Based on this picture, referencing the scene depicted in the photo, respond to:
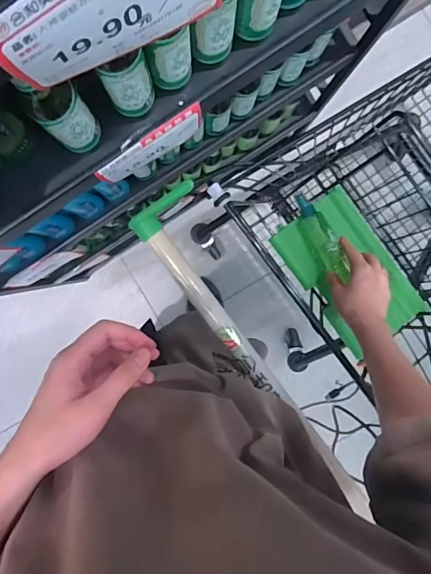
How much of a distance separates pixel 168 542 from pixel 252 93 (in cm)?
63.8

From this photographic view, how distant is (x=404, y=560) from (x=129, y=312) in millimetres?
1247

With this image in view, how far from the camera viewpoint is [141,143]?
1.653 feet

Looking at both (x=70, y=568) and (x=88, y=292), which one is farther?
(x=88, y=292)

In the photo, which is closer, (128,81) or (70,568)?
(70,568)

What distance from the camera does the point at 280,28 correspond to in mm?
510

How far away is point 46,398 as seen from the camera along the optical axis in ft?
1.084

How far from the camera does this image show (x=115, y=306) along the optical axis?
140.9 cm

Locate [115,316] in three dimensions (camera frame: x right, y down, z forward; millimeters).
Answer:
(-322, 97, 1403)

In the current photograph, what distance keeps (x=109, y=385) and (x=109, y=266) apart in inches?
42.99

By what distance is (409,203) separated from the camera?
1.003 m

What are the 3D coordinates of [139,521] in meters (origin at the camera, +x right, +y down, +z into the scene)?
(-0.048, 0.149, 0.274)

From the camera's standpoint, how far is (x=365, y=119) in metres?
0.984

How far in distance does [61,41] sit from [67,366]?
0.223 metres

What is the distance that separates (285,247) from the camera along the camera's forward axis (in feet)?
2.420

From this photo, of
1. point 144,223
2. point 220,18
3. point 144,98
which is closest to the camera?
point 220,18

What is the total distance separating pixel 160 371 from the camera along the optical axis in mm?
440

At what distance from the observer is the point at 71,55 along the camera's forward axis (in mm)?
270

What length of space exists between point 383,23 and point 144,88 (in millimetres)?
435

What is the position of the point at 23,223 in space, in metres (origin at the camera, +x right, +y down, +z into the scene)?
(-0.226, -0.075, 0.508)

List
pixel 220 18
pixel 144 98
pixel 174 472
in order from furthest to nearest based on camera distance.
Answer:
pixel 144 98 → pixel 220 18 → pixel 174 472

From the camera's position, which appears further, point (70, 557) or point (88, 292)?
point (88, 292)

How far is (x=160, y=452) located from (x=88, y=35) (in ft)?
0.947
